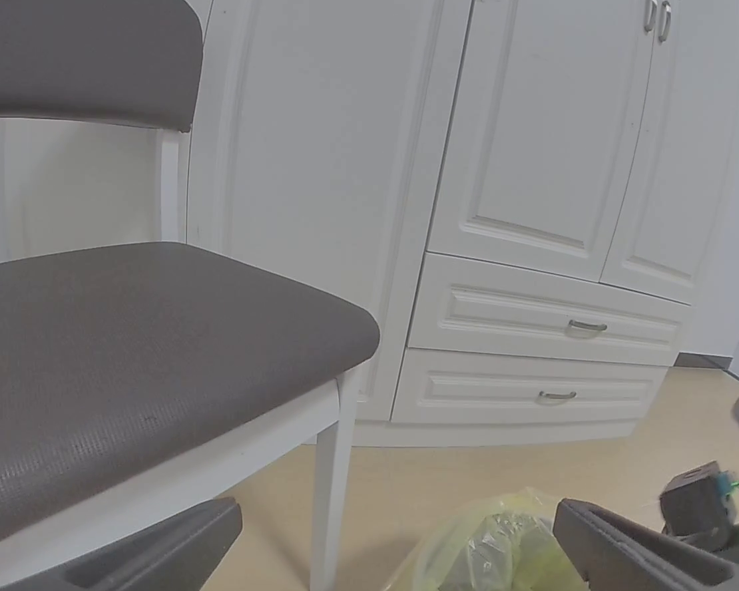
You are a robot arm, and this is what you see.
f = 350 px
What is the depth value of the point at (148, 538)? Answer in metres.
0.059 m or so.
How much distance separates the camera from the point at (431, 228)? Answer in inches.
Roughly 22.7 in.
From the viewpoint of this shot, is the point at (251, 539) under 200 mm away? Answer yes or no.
No
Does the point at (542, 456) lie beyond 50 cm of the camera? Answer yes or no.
Yes
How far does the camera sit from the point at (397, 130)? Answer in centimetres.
The camera is 52.1 cm from the point at (397, 130).
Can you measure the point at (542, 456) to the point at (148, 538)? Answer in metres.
I'd say 0.905 m.
